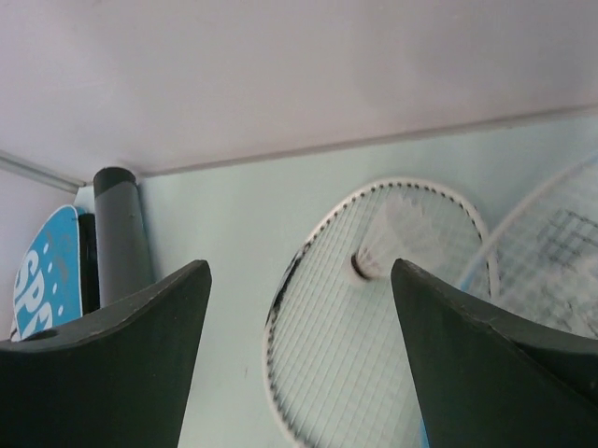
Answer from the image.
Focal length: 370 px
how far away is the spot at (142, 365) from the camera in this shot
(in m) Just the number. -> 0.089
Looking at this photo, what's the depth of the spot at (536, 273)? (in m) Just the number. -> 0.231
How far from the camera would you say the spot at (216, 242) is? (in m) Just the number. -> 0.458
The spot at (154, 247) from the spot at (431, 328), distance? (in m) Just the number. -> 0.503
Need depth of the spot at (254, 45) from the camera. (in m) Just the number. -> 0.274
